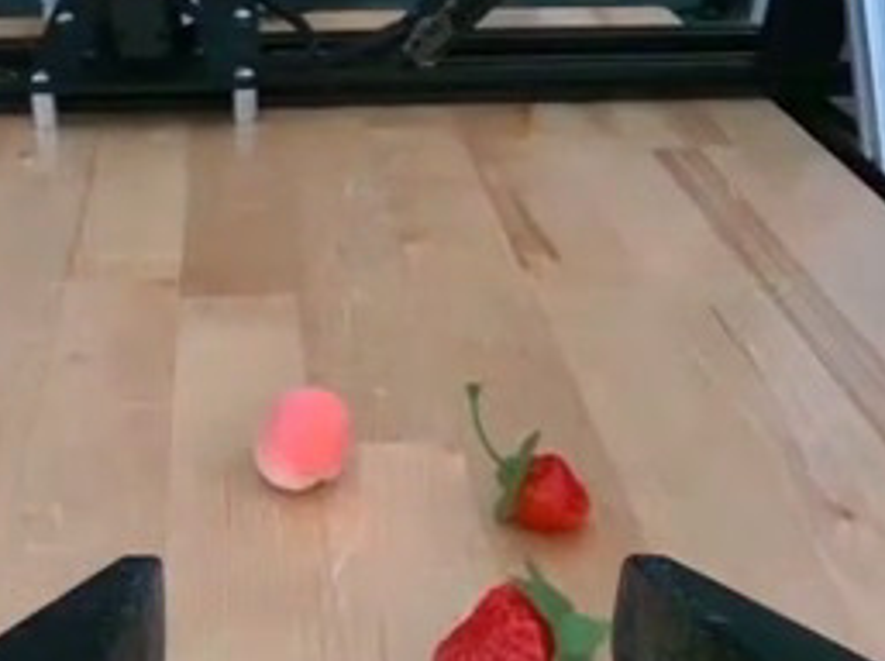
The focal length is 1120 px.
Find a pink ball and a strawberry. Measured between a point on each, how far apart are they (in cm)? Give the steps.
Pink ball: pixel (304, 442), depth ≈ 33.9 cm
Strawberry: pixel (511, 659), depth ≈ 26.7 cm
Offset across the image ≈ 7.0 cm
Depth offset = 33.9 − 26.7 = 7.2 cm
Straight-line distance = √(offset across the image² + depth offset²) = √(7.0² + 7.2²) = 10.0 cm
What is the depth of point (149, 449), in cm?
36.6
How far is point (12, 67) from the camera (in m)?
0.61
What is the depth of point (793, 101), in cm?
62.3
